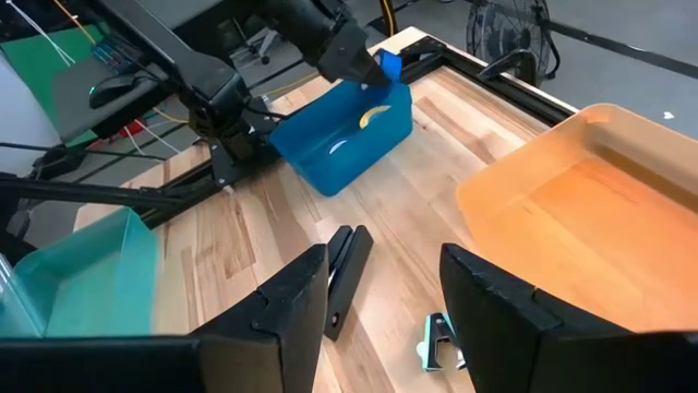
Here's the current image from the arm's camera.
Identify whether the orange tray at 580,209 is left or right of the gripper in the image.

right

Distance from the jaw tips to the orange tray at 580,209 along the approach axis (centimeters)? No need to be exact.

24 cm

